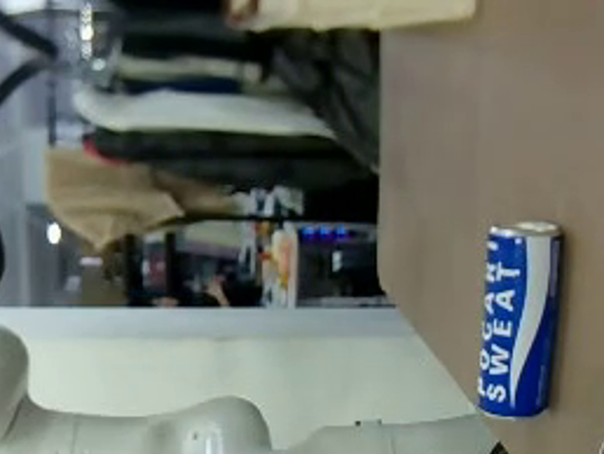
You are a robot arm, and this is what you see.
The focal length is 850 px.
pixel (563, 441) depth value: 559 millimetres
pixel (474, 57) / pixel (197, 363) distance: 1379 millimetres
pixel (474, 349) depth from viewpoint: 763 millimetres
pixel (172, 186) z distance from camera: 1995 millimetres
farthest of pixel (595, 354) and pixel (197, 363): pixel (197, 363)
further back: pixel (382, 43) or pixel (474, 57): pixel (382, 43)
